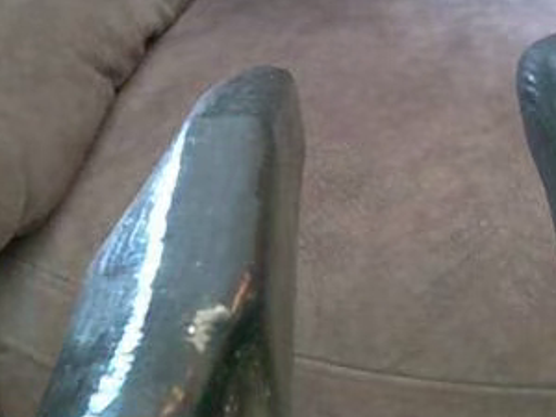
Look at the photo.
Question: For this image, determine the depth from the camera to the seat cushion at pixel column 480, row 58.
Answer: It's about 17.1 in away.

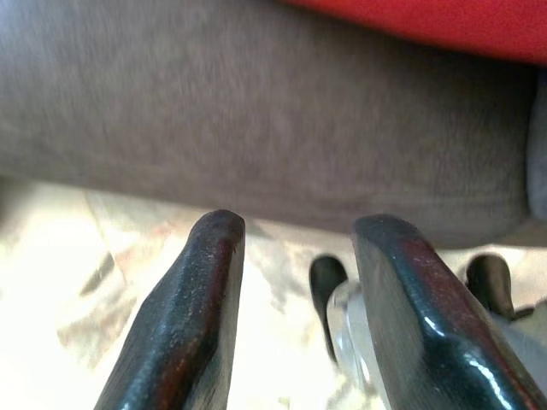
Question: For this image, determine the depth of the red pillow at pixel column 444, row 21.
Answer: It's about 6.4 in away.

